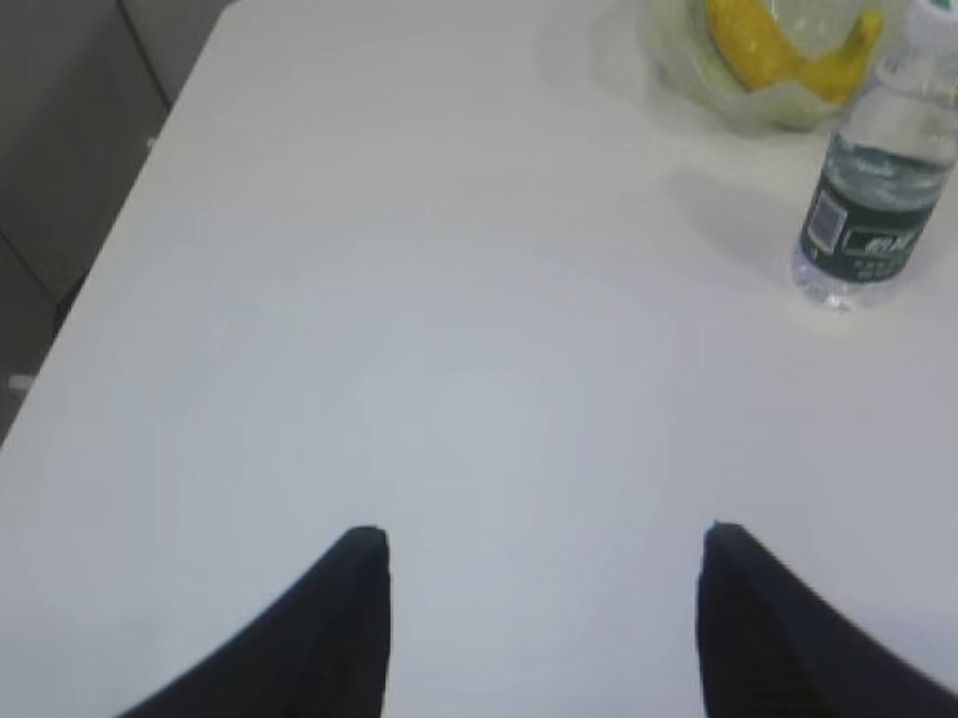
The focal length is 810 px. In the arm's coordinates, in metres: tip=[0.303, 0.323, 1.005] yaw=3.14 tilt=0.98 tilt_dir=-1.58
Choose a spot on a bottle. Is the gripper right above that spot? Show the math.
Bottle: at (895, 149)
Spot straight below the gripper: below the picture
Gap right in the picture ≈ 0.165 m
Gap up in the picture ≈ 0.259 m
Picture right, in the arm's axes = (cos(yaw), sin(yaw)) = (cos(3.14), sin(3.14)) = (-1.000, 0.002)
Picture up, in the arm's axes = (-sin(yaw), cos(yaw)) = (-0.002, -1.000)
Move = gap right * picture right + gap up * picture up = 0.165 * (-1.000, 0.002) + 0.259 * (-0.002, -1.000) = (-0.166, -0.259) m
New position = tip + move = (0.303, 0.323) + (-0.166, -0.259) = (0.137, 0.064) m
Length of the move = sqrt((-0.166)^2 + (-0.259)^2) = 0.308 m
Lined up (within 0.02 m)? 0.308 >= 0.02, so no
